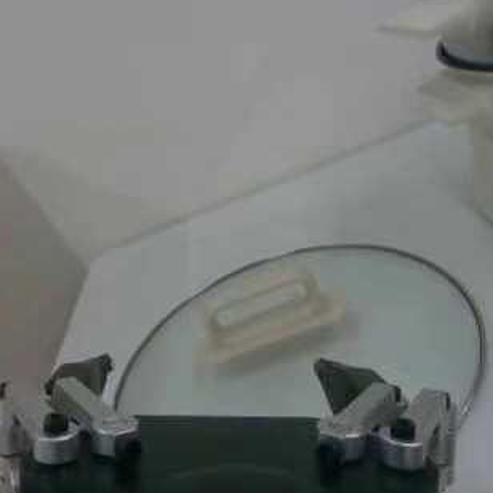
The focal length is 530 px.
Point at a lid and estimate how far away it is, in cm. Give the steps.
Position in the image: (360, 306)
Edges: (152, 332), (484, 332)
Size in the image = 484 - 152 = 332 px
True size ≈ 27.5 cm
Distance = focal length × true size / size in the image = 530 × 27.5 / 332 = 43.9 cm
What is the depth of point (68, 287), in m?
0.752
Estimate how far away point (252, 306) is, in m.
0.387
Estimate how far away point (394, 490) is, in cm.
13.1
